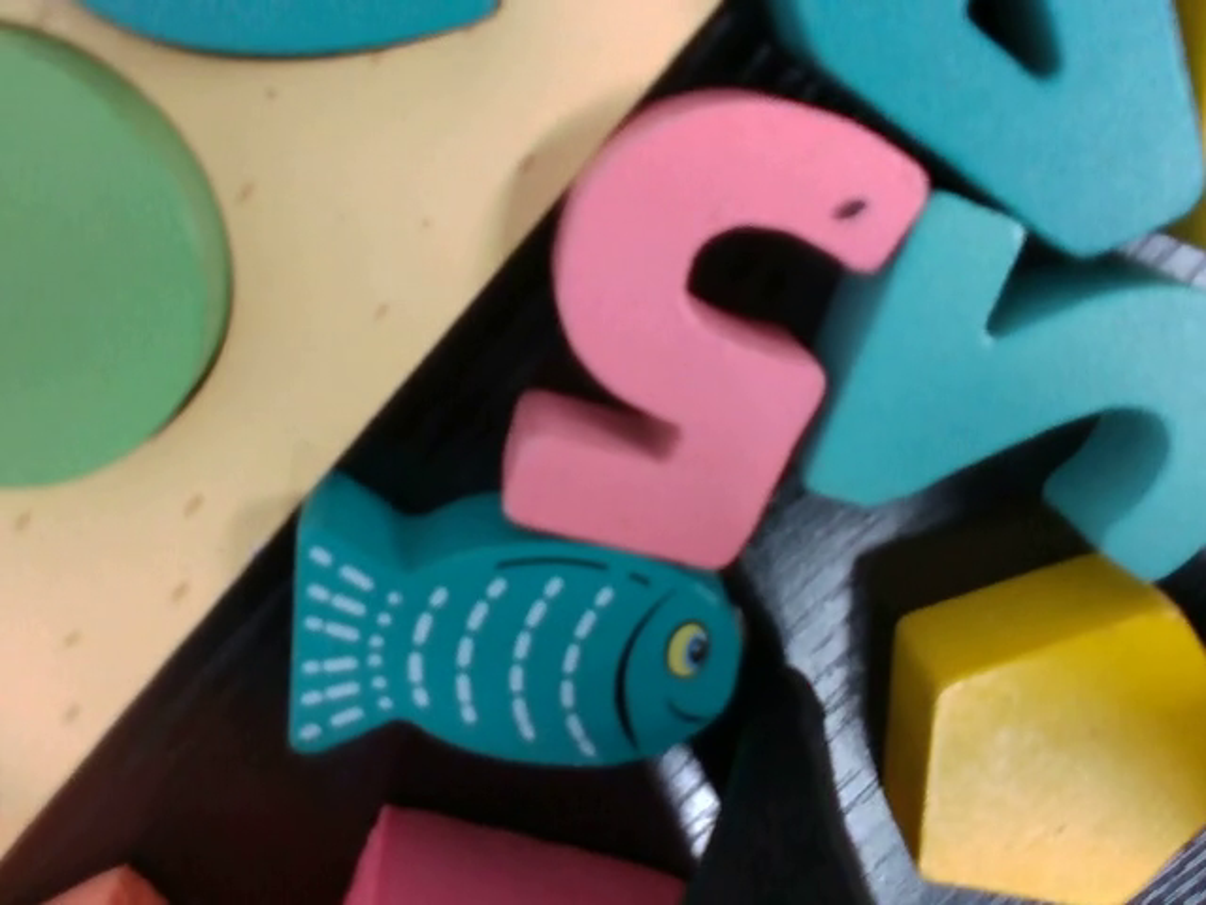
- Give me a length estimate for the teal fish at (500, 649). Roughly is fine. Spell it out.
- four centimetres
